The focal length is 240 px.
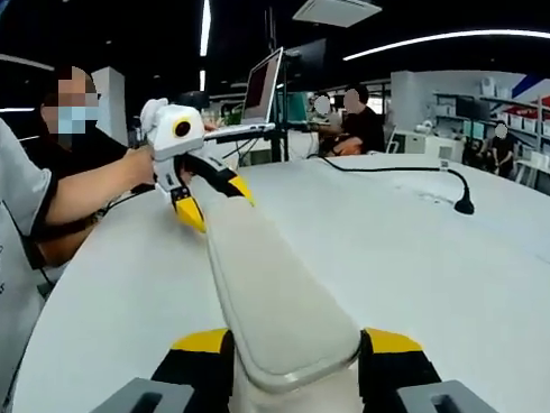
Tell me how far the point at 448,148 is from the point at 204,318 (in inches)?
149.25

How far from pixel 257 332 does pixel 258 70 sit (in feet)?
2.876

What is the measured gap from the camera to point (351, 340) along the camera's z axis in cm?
8.7

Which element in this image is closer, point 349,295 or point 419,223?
point 349,295

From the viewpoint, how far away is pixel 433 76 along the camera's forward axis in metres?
3.565

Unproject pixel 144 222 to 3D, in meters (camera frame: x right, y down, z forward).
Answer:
(-0.221, 0.023, 0.355)

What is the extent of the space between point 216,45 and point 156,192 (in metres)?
4.243

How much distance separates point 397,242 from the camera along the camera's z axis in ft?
0.781

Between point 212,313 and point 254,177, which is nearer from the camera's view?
point 212,313

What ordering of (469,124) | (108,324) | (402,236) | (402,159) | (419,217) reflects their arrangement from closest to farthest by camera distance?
(108,324)
(402,236)
(419,217)
(402,159)
(469,124)

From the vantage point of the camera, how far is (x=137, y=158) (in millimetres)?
330

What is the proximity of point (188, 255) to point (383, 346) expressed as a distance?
0.221 m

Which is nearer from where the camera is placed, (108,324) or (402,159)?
(108,324)

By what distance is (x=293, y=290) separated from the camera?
0.123m

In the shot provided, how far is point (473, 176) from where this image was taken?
55.2 cm

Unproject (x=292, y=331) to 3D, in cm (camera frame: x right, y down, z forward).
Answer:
(0.7, 5.6, 9.6)

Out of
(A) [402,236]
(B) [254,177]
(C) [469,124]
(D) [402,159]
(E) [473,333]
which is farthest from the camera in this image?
(C) [469,124]

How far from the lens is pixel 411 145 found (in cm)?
281.9

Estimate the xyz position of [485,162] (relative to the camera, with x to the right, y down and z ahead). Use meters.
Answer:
(3.211, -0.782, 2.540)

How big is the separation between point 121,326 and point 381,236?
282mm

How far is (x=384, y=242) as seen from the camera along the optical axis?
0.241 meters

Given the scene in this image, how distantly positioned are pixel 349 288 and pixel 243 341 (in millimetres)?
115

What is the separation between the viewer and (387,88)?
4.455 metres
